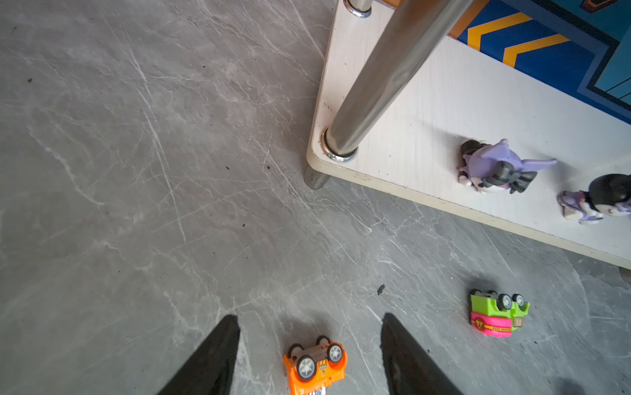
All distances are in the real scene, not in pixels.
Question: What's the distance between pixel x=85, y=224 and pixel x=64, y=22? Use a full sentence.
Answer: Between pixel x=85, y=224 and pixel x=64, y=22, the distance is 18.9 centimetres.

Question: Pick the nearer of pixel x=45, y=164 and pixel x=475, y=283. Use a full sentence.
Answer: When pixel x=45, y=164 and pixel x=475, y=283 are compared by distance to the camera, the closer is pixel x=45, y=164.

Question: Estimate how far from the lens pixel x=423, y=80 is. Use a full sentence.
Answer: Relative to the camera, pixel x=423, y=80 sits at a depth of 23.2 centimetres.

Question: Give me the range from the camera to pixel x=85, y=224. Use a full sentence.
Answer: From the lens, pixel x=85, y=224 is about 16.8 centimetres away.

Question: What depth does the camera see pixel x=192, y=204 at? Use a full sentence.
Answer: Looking through the camera, pixel x=192, y=204 is about 19.4 centimetres away.

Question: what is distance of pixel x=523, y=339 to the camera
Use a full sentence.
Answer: The camera sees pixel x=523, y=339 at a depth of 25.1 centimetres.

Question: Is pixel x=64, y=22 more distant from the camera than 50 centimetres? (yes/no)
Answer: no

